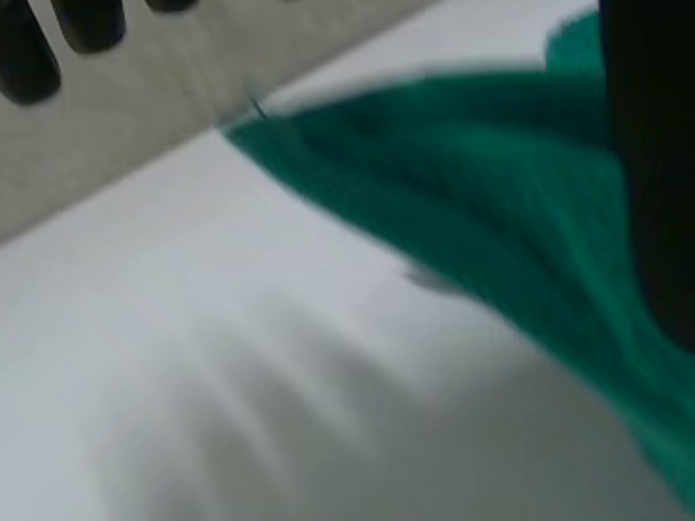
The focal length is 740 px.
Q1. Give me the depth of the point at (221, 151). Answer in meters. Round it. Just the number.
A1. 0.55

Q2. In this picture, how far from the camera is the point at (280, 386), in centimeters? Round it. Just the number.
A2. 27

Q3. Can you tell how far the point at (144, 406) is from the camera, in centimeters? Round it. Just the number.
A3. 29

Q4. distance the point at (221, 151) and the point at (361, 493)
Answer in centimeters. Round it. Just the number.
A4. 38

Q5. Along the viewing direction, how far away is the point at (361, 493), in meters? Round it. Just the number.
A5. 0.21

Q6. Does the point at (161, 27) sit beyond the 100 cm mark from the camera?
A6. No.

